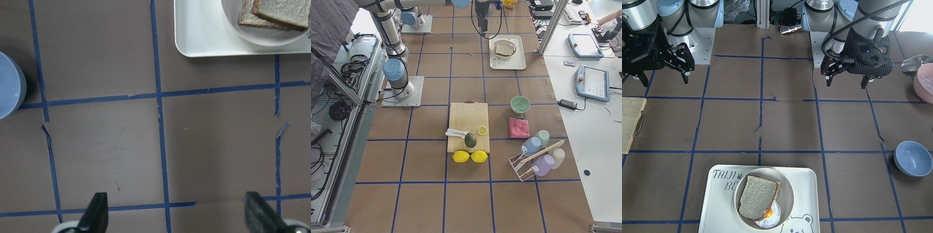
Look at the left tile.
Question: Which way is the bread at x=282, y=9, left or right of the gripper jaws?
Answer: right

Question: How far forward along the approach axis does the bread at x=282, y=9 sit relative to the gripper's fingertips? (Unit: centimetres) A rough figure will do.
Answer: 27 cm

